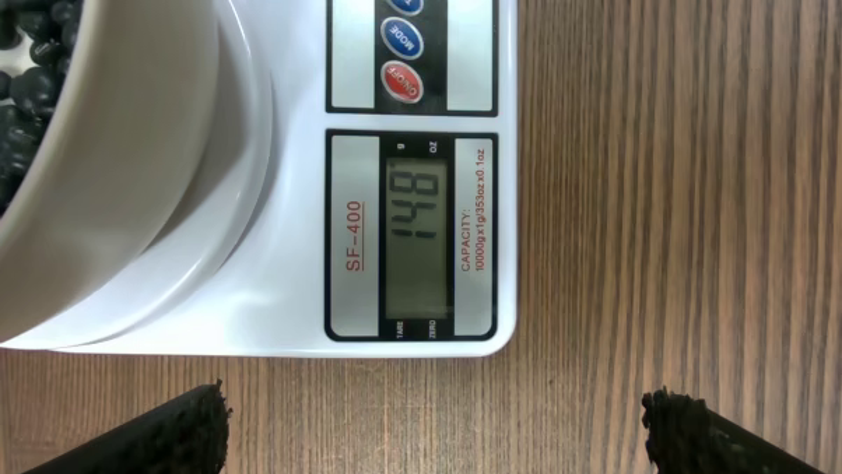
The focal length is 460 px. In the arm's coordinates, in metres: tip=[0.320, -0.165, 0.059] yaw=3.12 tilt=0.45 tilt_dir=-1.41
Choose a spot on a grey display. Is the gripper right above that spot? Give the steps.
Grey display: pixel (414, 175)
Spot straight below the gripper: (460, 354)
Error right in the picture ≈ -0.015 m
Error up in the picture ≈ 0.058 m
Picture right, in the arm's axes = (cos(yaw), sin(yaw)) = (cos(3.12), sin(3.12)) = (-1.000, 0.022)
Picture up, in the arm's axes = (-sin(yaw), cos(yaw)) = (-0.022, -1.000)
Move = error right × picture right + error up × picture up = -0.015 × (-1.000, 0.022) + 0.058 × (-0.022, -1.000) = (0.014, -0.058) m
Target = tip + move = (0.320, -0.165) + (0.014, -0.058) = (0.334, -0.223) m
Distance to move = √(0.014² + (-0.058)²) = 0.060 m
Lined up (within 0.02 m)? 0.060 ≥ 0.02, so no
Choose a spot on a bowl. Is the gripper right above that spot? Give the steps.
Bowl: pixel (116, 161)
Spot straight below the gripper: (460, 354)
Error right in the picture ≈ -0.055 m
Error up in the picture ≈ 0.048 m
Picture right, in the arm's axes = (cos(yaw), sin(yaw)) = (cos(3.12), sin(3.12)) = (-1.000, 0.022)
Picture up, in the arm's axes = (-sin(yaw), cos(yaw)) = (-0.022, -1.000)
Move = error right × picture right + error up × picture up = -0.055 × (-1.000, 0.022) + 0.048 × (-0.022, -1.000) = (0.054, -0.049) m
Target = tip + move = (0.320, -0.165) + (0.054, -0.049) = (0.374, -0.214) m
Distance to move = √(0.054² + (-0.049)²) = 0.073 m
Lined up (within 0.02 m)? 0.073 ≥ 0.02, so no
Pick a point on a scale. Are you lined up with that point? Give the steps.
Scale: pixel (333, 250)
Spot straight below the gripper: (460, 354)
Error right in the picture ≈ -0.041 m
Error up in the picture ≈ 0.033 m
Picture right, in the arm's axes = (cos(yaw), sin(yaw)) = (cos(3.12), sin(3.12)) = (-1.000, 0.022)
Picture up, in the arm's axes = (-sin(yaw), cos(yaw)) = (-0.022, -1.000)
Move = error right × picture right + error up × picture up = -0.041 × (-1.000, 0.022) + 0.033 × (-0.022, -1.000) = (0.040, -0.034) m
Target = tip + move = (0.320, -0.165) + (0.040, -0.034) = (0.360, -0.199) m
Distance to move = √(0.040² + (-0.034)²) = 0.052 m
Lined up (within 0.02 m)? 0.052 ≥ 0.02, so no
